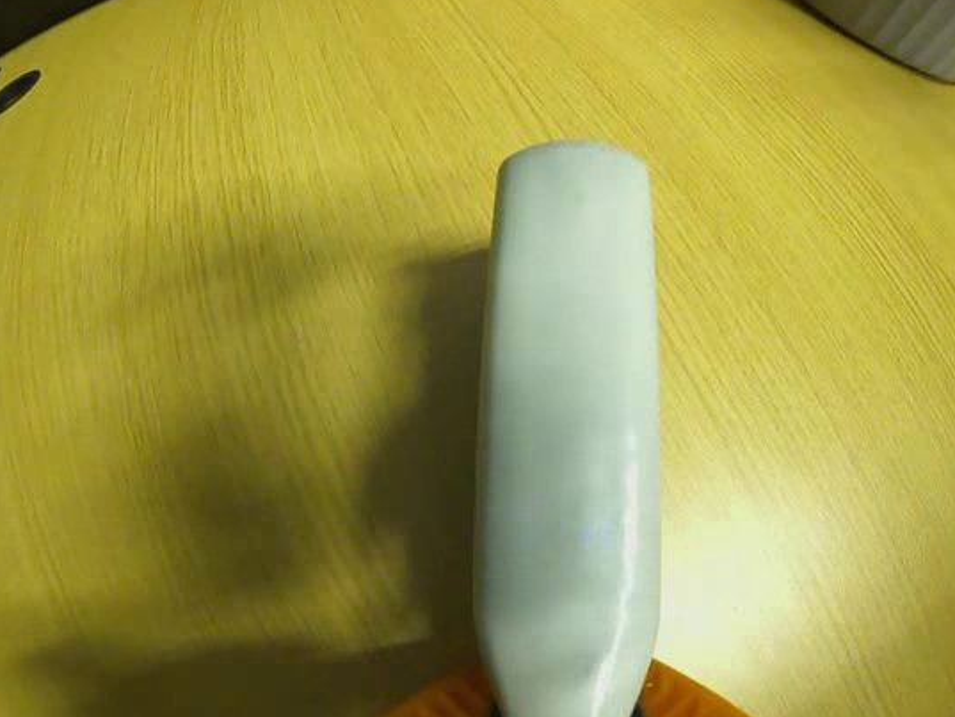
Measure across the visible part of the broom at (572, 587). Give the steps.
Actual size ≈ 3.4 cm
Edges: (475, 587), (660, 587)
Size in pixels = 660 - 475 = 185 px
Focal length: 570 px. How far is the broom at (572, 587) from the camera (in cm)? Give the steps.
Distance from the camera = focal length × actual size / size in pixels = 570 × 3.4 / 185 = 10.5 cm
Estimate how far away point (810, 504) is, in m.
0.162
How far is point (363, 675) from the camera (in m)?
0.133
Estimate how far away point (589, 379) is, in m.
0.103
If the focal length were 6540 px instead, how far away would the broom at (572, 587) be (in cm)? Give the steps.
Distance from the camera = focal length × actual size / size in pixels = 6540 × 3.4 / 185 = 120.2 cm
